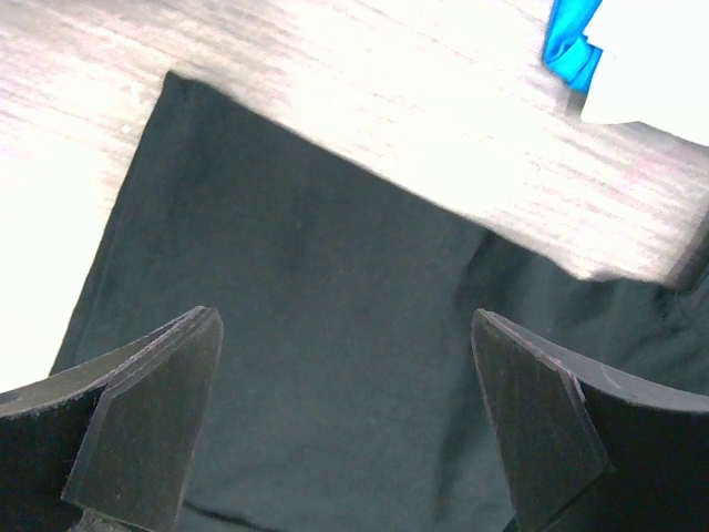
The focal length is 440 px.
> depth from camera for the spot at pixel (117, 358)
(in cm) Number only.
9.8
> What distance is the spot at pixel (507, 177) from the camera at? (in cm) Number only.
26.7
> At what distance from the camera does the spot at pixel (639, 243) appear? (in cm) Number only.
29.5
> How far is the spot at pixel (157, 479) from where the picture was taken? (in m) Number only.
0.103
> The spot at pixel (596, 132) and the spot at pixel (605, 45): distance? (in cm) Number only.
5.4
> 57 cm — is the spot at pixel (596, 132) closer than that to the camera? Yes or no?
yes
